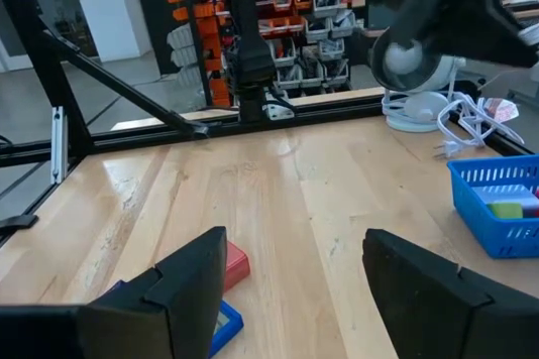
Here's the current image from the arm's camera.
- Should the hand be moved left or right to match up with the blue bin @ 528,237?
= right
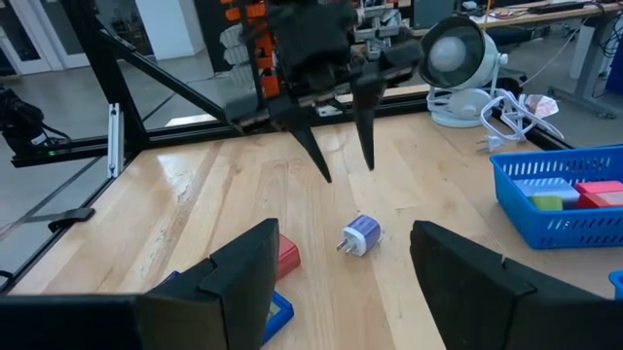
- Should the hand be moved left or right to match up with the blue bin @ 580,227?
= right
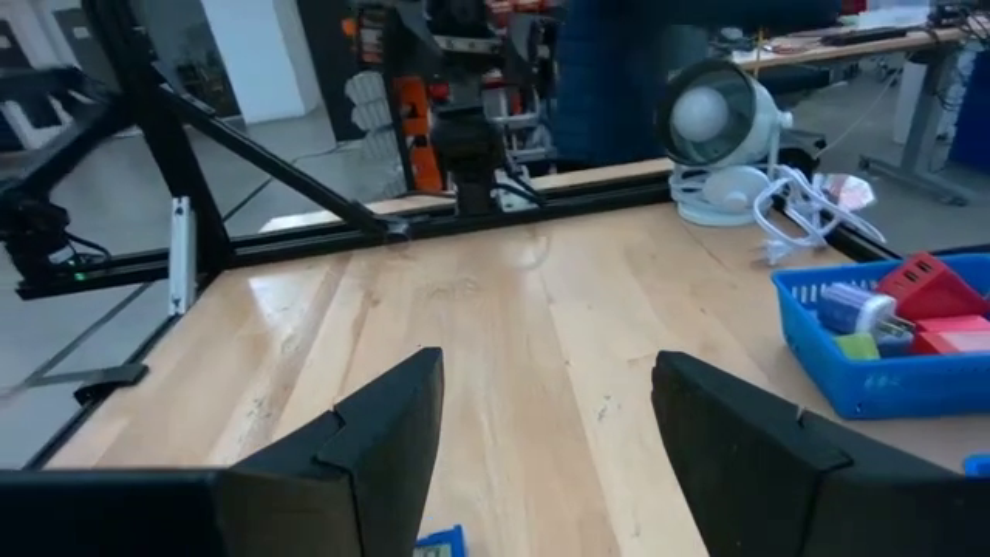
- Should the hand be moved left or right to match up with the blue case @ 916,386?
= right
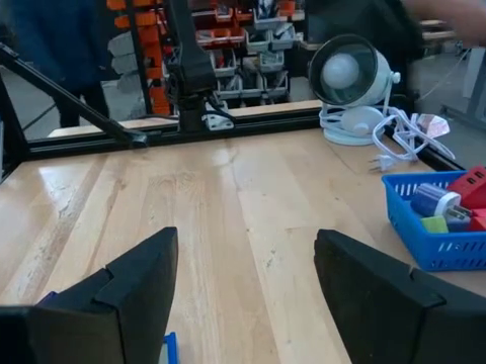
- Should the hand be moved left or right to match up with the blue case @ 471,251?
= right
